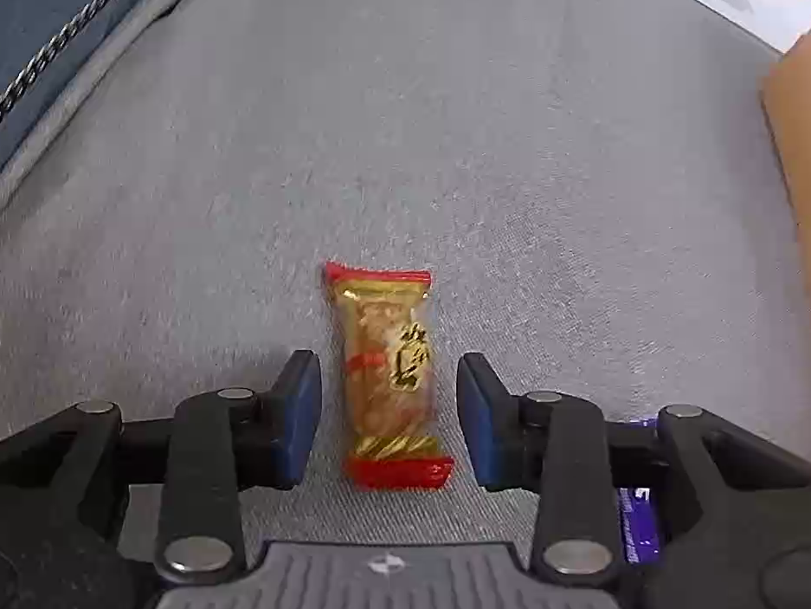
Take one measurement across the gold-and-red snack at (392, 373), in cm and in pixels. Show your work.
Actual span ~ 2.3 cm
Edge pixels: (343, 379), (432, 369)
Apparent span = sqrt((432 - 343)**2 + (379 - 369)**2) = 90 px
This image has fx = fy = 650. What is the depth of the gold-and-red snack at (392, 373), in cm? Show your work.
Depth = focal length * actual span / apparent span = 650 * 2.3 / 90 = 16.6 cm
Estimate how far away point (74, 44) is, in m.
0.186
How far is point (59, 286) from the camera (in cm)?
15.9
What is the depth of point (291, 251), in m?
0.195
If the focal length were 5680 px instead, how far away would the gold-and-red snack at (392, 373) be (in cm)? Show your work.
Depth = focal length * actual span / apparent span = 5680 * 2.3 / 90 = 145.2 cm
